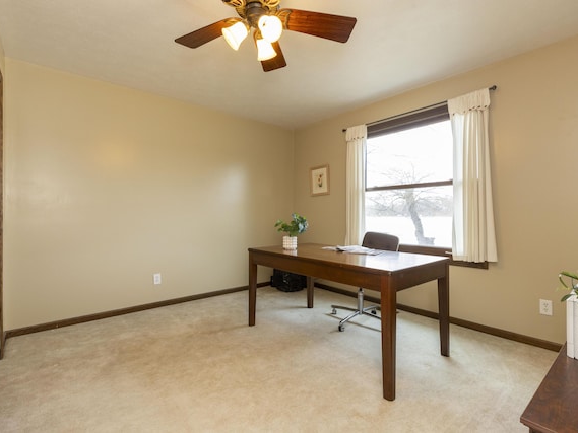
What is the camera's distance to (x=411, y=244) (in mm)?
3215

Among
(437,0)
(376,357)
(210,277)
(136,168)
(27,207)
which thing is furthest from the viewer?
(210,277)

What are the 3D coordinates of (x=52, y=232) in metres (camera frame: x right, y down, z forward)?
(-2.22, 0.15, 2.77)

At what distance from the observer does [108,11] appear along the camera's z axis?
196 cm

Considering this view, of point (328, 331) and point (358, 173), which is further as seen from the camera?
point (358, 173)

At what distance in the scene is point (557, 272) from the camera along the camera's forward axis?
227 cm

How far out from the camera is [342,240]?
392cm

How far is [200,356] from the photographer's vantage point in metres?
2.23

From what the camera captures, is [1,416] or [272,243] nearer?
[1,416]

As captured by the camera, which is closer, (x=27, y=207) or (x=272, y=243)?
(x=27, y=207)

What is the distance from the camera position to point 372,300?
3.56 m

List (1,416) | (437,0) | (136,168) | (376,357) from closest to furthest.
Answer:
(1,416) → (437,0) → (376,357) → (136,168)

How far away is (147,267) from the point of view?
333 centimetres

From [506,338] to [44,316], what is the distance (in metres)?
4.13

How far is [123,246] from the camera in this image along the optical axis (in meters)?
3.17

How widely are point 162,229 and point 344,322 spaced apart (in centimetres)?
228

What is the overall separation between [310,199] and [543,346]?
9.77 ft

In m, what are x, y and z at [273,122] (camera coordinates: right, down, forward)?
(-0.23, -1.40, 4.34)

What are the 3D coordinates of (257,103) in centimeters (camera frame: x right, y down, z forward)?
(-39, -139, 361)

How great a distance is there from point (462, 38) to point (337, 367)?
261cm

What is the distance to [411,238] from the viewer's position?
10.6 ft

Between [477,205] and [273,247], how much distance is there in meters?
1.92

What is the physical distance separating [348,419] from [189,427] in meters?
0.82
